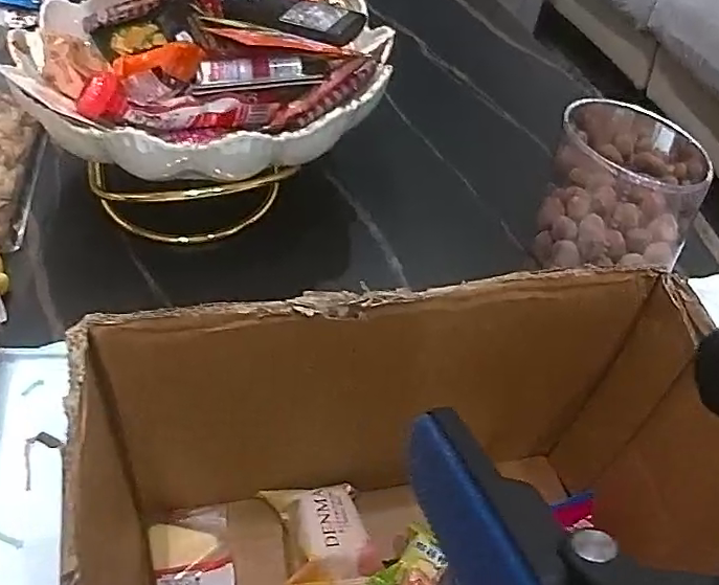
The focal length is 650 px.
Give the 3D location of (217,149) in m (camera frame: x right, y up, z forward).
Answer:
(-0.079, 0.081, 0.349)

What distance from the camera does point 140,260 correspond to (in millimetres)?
423

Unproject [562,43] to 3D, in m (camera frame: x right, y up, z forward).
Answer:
(0.605, 0.671, 1.665)

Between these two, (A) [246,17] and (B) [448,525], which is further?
(A) [246,17]

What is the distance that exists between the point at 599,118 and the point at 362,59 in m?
0.164

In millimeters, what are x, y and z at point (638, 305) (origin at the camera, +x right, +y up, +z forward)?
(120, -7, 256)

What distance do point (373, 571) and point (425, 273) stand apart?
0.227m

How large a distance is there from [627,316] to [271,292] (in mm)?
235

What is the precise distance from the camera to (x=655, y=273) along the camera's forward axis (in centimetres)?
24.7

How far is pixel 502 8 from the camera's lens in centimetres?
82.6

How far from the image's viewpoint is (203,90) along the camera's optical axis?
0.377 meters

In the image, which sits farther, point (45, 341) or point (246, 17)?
point (246, 17)

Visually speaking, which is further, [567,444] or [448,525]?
[567,444]

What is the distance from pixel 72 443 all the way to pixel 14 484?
0.566 feet

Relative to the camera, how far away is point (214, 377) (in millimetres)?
223

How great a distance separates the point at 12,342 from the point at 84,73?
7.25 inches

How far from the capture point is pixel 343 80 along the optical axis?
0.407 meters

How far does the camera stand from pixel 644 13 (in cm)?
115.6

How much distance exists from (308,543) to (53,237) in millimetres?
298

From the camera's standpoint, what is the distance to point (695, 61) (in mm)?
1032

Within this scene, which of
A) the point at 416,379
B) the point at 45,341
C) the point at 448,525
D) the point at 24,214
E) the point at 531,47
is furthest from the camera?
the point at 531,47

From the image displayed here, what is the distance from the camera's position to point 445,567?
274mm

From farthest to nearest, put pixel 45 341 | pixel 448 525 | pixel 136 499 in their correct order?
1. pixel 45 341
2. pixel 136 499
3. pixel 448 525
